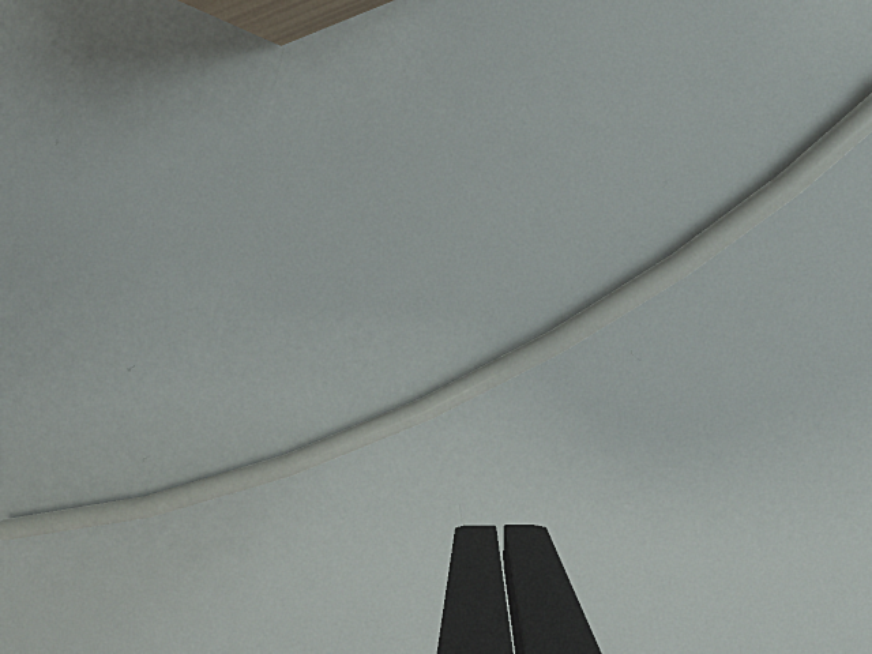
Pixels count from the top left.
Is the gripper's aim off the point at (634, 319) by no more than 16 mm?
no
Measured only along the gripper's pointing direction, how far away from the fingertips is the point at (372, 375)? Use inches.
around 2.3 in
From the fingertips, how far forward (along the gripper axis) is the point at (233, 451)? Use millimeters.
around 61 mm
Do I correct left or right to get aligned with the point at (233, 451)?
left
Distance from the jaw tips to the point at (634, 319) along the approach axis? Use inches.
around 2.2 in
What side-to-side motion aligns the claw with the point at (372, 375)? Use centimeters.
left: 2.4 cm
